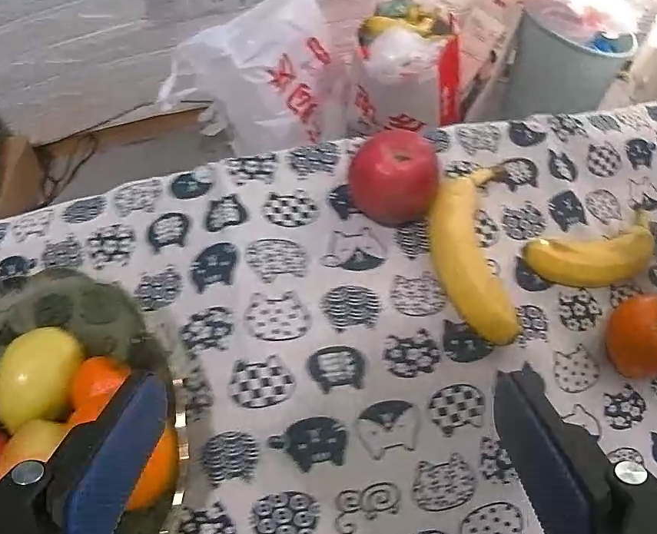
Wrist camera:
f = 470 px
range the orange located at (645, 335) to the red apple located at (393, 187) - 8.4 inches
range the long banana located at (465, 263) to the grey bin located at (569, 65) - 24.8 inches
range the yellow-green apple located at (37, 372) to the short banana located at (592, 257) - 16.1 inches
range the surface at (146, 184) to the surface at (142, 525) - 10.6 inches
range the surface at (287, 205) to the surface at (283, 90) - 17.0 inches
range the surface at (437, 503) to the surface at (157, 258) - 10.5 inches
